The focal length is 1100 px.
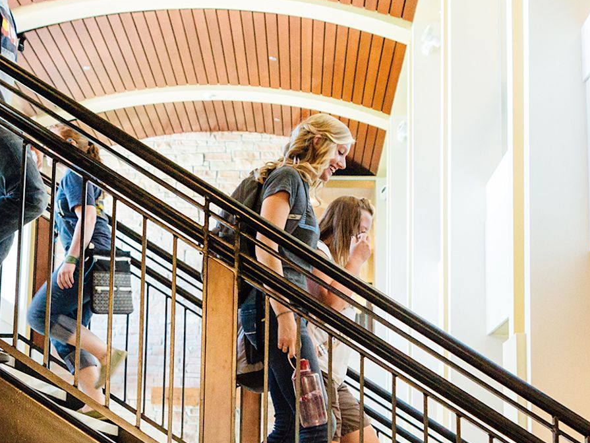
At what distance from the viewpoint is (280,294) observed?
3.01 meters

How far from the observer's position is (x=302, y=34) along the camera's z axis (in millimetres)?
9804

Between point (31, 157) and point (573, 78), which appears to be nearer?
point (31, 157)

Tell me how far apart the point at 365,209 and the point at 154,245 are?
3.75ft

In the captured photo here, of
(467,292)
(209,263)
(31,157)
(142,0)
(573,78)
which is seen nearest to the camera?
(209,263)

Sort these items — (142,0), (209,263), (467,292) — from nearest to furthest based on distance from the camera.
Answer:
(209,263) < (467,292) < (142,0)

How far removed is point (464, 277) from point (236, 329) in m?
4.58

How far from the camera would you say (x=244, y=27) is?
32.1ft

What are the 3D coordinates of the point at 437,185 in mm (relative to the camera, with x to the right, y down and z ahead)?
(1291, -329, 10080)

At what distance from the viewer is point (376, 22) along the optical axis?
9.32m

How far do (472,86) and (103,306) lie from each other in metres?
4.39

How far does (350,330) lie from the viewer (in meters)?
2.97

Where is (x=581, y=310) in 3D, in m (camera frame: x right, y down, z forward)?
(1.32, 0.41, 5.15)

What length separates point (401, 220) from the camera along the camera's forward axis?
12069 mm

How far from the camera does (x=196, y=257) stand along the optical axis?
13475mm

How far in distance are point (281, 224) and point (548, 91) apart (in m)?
2.51

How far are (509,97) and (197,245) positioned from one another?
3.17m

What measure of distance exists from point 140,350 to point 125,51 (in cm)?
760

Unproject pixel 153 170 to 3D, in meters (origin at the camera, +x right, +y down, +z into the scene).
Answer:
(-1.84, -0.67, 14.30)

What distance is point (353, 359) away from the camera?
33.8 ft

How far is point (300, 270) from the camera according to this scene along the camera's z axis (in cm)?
302

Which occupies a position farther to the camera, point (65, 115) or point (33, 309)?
point (65, 115)

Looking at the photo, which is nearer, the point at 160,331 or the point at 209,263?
the point at 209,263
